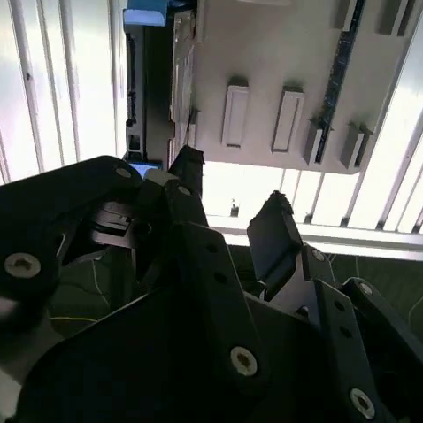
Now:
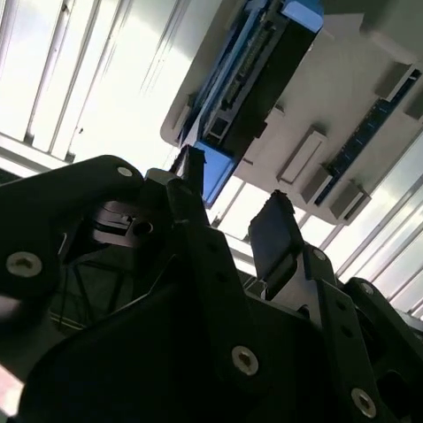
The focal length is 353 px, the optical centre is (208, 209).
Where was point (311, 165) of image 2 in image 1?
[300, 125]
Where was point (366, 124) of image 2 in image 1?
[337, 62]
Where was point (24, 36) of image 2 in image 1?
[8, 114]
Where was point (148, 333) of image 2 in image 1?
on the gripper
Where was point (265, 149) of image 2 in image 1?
[249, 128]
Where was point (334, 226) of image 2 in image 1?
[355, 174]
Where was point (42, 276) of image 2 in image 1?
on the gripper
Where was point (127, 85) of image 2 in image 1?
[103, 119]
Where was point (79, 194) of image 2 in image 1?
on the gripper
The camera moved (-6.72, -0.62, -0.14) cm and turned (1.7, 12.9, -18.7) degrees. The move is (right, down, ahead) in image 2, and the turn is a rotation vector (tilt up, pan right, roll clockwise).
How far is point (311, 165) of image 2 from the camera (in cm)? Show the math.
Match in image 1: (300, 125)
Lens distortion: small
Without the rotation = (300, 125) rotated by (-1.7, -12.9, 18.7) degrees = (239, 159)
Shift in x = 239 - 311 = -72 px
Pixels from centre = 239 - 208 = 31 px
Depth = (focal length * move right - pixels from centre * move ahead) / shift = (353 * (-6.72) - 31 * (-0.14)) / (-72) = (-2372.16 - (-4.34)) / (-72) = -2367.82 / (-72) = 32.9 cm
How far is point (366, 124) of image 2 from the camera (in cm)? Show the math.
Match in image 1: (337, 62)
Lens distortion: small
Without the rotation = (337, 62) rotated by (-1.7, -12.9, 18.7) degrees = (288, 116)
Shift in x = 288 - 366 = -78 px
Pixels from centre = 288 - 208 = 80 px
Depth = (focal length * move right - pixels from centre * move ahead) / shift = (353 * (-6.72) - 80 * (-0.14)) / (-78) = (-2372.16 - (-11.2)) / (-78) = -2360.96 / (-78) = 30.3 cm
